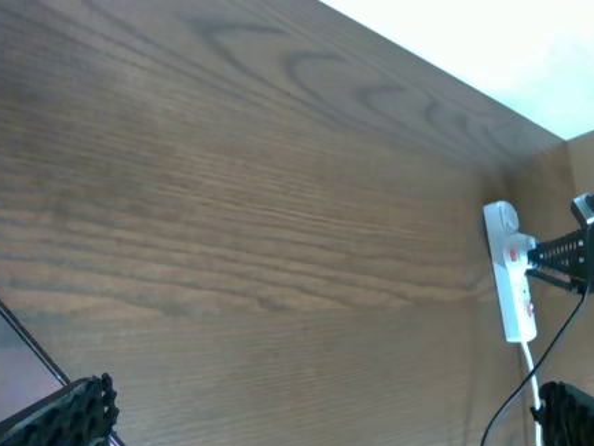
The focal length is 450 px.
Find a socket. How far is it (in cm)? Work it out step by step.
Pixel: (512, 269)
Endpoints: (504, 201), (529, 341)
Span in pixels = √((529 - 504)² + (341 - 201)²) = 142 px
Real span ≈ 20.6 cm
Depth = focal length · real span / span in pixels = 450 · 20.6 / 142 = 65.3 cm
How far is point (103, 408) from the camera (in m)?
0.093
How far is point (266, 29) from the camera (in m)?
0.446
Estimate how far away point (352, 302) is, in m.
0.451
